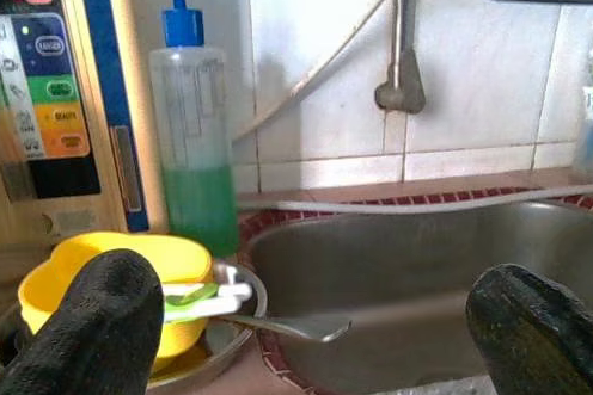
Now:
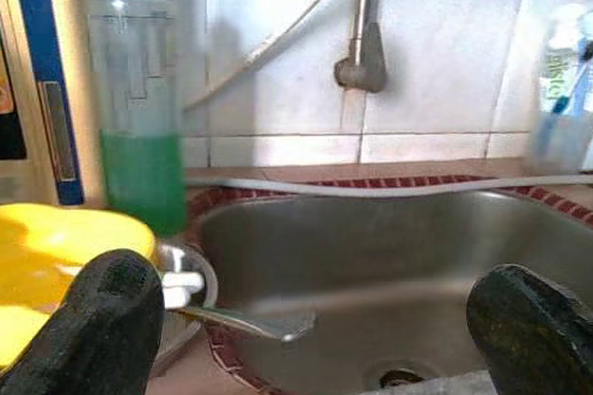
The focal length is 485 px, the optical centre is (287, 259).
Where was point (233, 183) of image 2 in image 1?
[282, 205]
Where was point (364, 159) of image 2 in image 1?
[408, 177]
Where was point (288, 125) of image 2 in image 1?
[333, 149]
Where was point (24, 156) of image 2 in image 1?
[99, 192]
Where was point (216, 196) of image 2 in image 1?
[267, 218]
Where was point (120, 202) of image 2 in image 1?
[179, 227]
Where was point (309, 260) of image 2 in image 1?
[357, 276]
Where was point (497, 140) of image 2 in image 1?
[544, 150]
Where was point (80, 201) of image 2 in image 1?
[146, 228]
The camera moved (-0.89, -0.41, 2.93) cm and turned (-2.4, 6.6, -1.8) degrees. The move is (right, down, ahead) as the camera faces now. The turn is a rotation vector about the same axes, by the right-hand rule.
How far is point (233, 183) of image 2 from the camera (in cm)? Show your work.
Same point in image 1: (282, 205)
Lens distortion: small
With the camera's turn undone = (282, 205) rotated by (2.4, -6.6, 1.8) degrees = (228, 183)
Parallax in x = 228 - 233 = -5 px, too small to triangulate
Depth by eye: about 50.1 cm
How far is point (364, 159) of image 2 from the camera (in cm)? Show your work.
Same point in image 1: (408, 177)
Lens distortion: small
With the camera's turn undone = (408, 177) rotated by (2.4, -6.6, 1.8) degrees = (354, 161)
Parallax in x = 354 - 364 = -10 px
Pixels from centre = 354 - 287 = 67 px
Depth = (focal length * move right - pixels from centre * move ahead) / parallax = (485 * (-0.89) - 67 * 2.93) / (-10) = (-431.65 - 196.31) / (-10) = -627.96 / (-10) = 62.8 cm
